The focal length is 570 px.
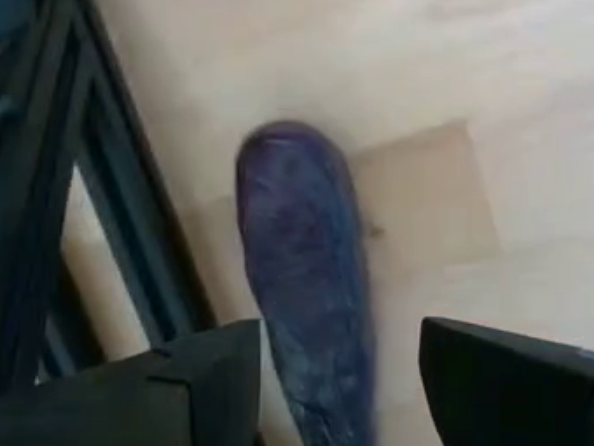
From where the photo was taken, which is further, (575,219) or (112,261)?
(112,261)

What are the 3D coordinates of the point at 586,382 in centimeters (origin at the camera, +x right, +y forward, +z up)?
(3.4, 6.7, -1.9)

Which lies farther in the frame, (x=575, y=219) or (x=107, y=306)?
(x=107, y=306)

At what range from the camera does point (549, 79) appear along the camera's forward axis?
187mm

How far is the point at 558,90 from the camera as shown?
0.187 metres

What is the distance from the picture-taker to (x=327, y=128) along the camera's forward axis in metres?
0.206

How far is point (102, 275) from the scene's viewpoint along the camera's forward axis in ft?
0.754

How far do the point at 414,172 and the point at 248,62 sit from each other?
0.072 meters

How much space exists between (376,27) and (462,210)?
0.070 meters

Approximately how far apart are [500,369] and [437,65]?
13.3 cm

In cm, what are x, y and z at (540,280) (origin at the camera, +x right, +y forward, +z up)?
(8.5, 20.0, -2.0)

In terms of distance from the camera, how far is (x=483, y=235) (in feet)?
0.661

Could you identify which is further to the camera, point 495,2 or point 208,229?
point 208,229

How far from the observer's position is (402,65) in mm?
196

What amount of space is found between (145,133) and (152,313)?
70 millimetres

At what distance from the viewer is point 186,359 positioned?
0.079 meters

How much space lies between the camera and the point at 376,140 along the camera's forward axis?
20.3cm
